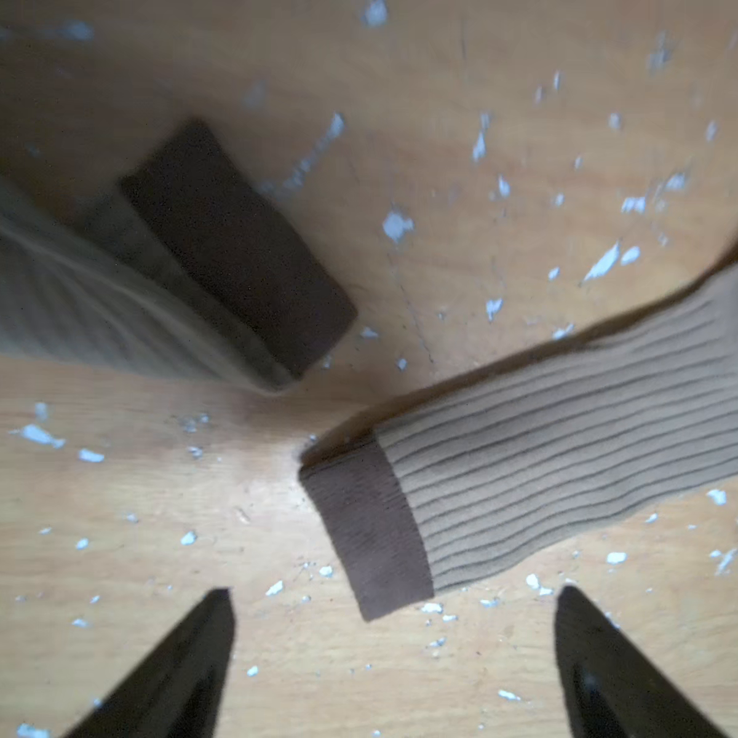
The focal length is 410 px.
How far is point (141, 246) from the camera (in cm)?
11.6
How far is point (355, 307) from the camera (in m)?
0.131
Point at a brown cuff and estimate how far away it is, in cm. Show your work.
Pixel: (351, 485)
Opposite edges: (334, 546), (411, 511)
Size in pixels = sqrt((411 - 334)^2 + (546 - 511)^2) = 85 px
Real size: about 3.0 cm
Distance = focal length * real size / size in pixels = 410 * 3.0 / 85 = 14.5 cm
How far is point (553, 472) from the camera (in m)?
0.158
